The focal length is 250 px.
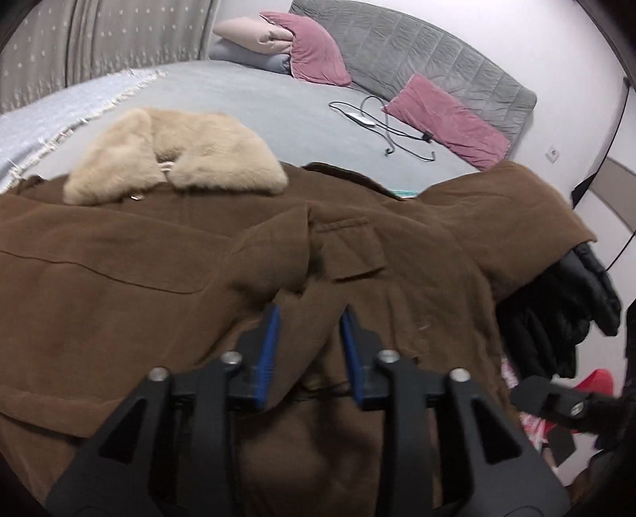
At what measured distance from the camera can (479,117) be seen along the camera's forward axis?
95.4 centimetres

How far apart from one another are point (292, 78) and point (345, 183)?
100.8 cm

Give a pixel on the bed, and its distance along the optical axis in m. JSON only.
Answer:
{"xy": [239, 92], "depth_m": 0.588}

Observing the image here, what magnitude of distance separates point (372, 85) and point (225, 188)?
1.385m

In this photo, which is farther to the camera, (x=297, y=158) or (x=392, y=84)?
(x=392, y=84)

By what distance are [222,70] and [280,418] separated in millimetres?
1154

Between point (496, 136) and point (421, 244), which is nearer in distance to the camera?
point (421, 244)

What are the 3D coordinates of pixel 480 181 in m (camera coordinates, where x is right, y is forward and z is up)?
(0.257, 0.289, 0.102)

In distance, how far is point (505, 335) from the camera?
0.220 meters

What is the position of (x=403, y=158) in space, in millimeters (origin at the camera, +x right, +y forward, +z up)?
(240, 558, 232)

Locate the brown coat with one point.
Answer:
[119, 286]

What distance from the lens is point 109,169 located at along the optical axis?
0.554ft

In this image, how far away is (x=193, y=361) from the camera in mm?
119

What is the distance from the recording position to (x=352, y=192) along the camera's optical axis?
28.1 cm

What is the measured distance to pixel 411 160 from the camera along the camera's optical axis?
22.59 inches

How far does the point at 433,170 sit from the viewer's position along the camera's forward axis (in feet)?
1.924

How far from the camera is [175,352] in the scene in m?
0.117

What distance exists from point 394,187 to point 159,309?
1.343ft

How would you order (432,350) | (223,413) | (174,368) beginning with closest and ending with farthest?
(223,413), (174,368), (432,350)
